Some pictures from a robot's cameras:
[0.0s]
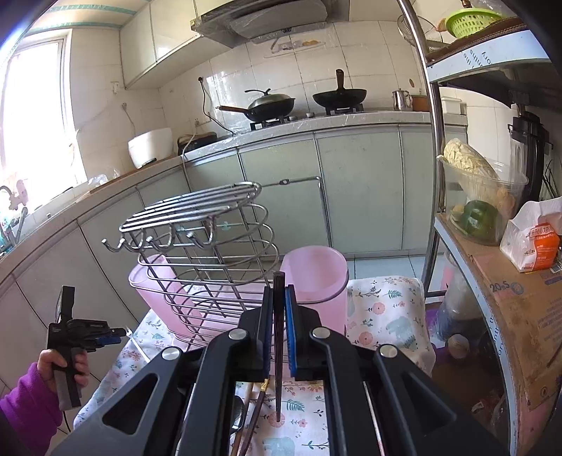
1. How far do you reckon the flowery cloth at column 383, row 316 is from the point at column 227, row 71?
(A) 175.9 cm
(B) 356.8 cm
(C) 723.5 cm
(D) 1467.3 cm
A
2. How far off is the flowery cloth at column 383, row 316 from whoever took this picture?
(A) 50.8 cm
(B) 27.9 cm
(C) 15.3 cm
B
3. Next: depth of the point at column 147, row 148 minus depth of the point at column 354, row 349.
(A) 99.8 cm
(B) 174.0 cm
A
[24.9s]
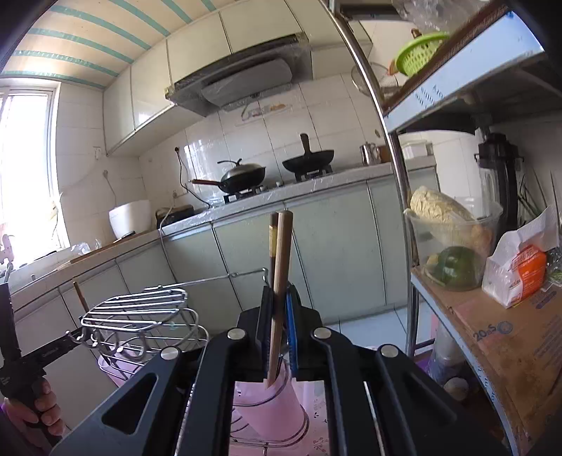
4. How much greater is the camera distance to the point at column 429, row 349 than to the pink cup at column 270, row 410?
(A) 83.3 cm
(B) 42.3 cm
B
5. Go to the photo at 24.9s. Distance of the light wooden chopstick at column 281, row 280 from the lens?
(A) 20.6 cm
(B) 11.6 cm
B
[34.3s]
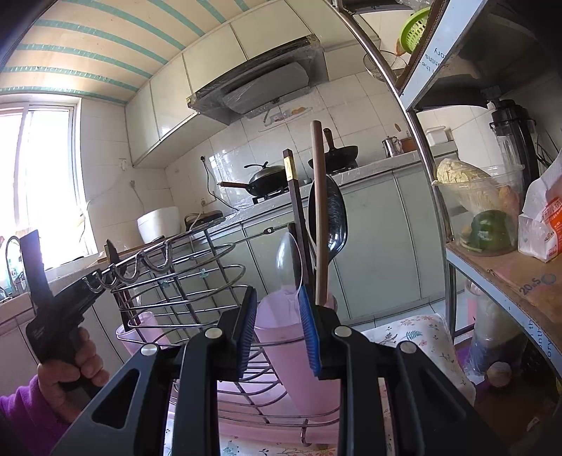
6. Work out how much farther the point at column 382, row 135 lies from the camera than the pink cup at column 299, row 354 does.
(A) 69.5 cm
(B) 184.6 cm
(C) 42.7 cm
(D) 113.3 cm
D
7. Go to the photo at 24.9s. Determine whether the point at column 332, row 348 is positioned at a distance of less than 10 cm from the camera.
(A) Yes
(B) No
A
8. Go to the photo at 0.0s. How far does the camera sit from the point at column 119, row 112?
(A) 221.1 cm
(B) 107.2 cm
B
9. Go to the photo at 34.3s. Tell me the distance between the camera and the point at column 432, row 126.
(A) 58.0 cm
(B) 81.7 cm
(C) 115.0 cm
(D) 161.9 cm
B
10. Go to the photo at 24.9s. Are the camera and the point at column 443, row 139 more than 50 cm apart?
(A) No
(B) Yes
B
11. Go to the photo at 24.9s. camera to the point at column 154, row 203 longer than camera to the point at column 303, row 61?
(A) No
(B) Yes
B
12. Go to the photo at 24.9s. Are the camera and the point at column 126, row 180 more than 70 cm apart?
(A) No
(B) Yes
B
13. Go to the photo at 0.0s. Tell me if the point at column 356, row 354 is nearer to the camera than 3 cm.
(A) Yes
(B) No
B
